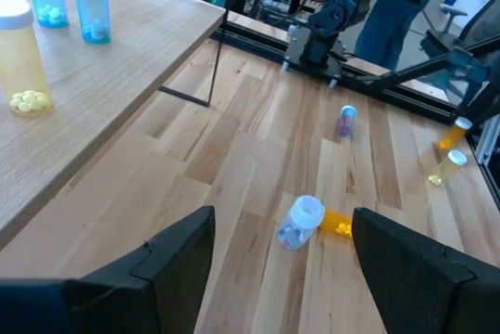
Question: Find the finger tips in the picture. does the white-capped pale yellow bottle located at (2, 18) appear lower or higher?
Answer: higher

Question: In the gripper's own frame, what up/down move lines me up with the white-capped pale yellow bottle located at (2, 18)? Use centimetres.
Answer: 7.5 centimetres up

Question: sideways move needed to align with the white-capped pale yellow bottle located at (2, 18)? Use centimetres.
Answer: 13.8 centimetres left

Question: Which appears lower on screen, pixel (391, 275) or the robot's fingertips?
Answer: pixel (391, 275)

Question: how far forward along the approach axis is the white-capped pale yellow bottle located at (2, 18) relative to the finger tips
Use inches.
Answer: 2.6 inches

